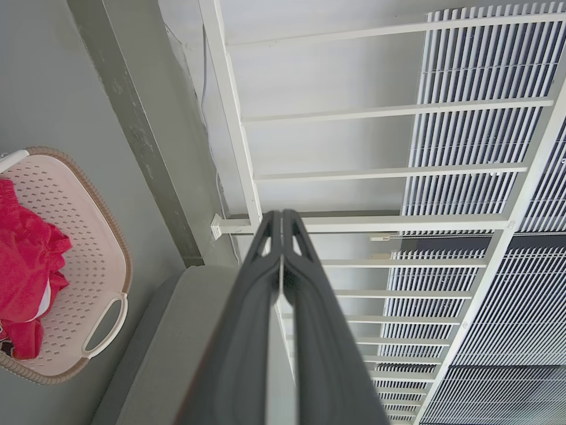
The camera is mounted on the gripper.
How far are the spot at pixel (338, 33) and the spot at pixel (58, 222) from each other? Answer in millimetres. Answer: Around 651 millimeters
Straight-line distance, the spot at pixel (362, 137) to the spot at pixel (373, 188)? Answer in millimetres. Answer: Around 202 millimeters
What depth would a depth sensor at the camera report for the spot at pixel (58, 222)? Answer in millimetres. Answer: Around 426 millimeters
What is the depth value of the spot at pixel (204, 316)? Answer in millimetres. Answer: Around 629 millimeters
